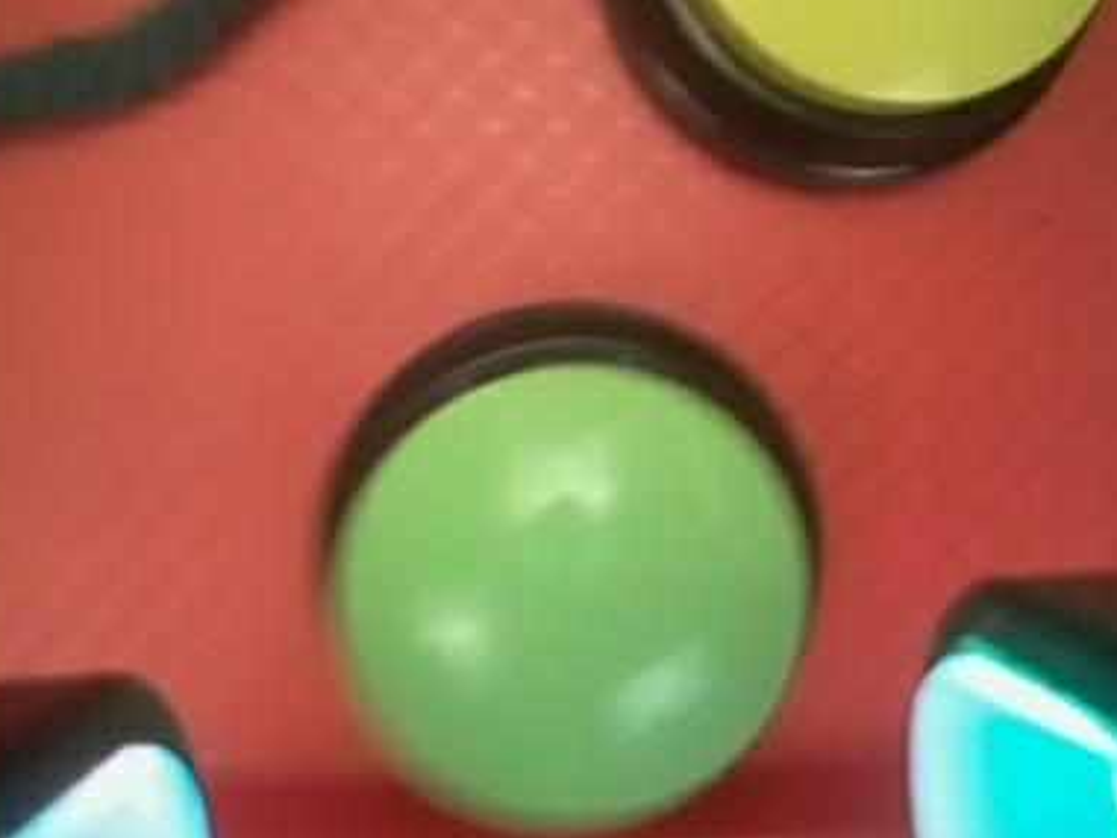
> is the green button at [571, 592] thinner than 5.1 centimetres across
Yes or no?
No.
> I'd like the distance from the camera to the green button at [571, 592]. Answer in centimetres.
14.2
